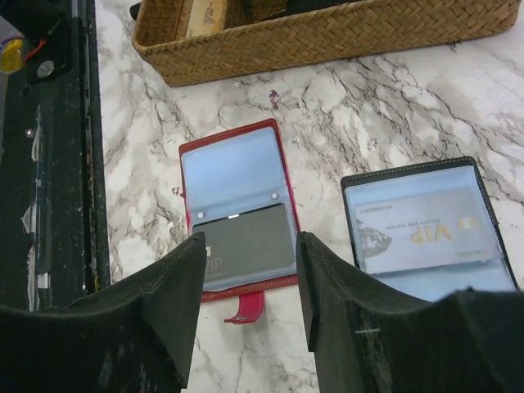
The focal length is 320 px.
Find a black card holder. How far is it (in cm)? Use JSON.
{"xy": [448, 184], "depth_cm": 24.2}
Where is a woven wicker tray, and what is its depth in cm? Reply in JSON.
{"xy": [368, 26], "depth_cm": 27.6}
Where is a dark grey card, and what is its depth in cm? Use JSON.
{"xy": [250, 243], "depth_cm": 26.9}
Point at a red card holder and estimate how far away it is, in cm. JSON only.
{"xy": [250, 292], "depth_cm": 26.5}
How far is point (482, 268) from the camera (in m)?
0.218
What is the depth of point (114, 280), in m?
0.312
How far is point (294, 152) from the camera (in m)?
0.301
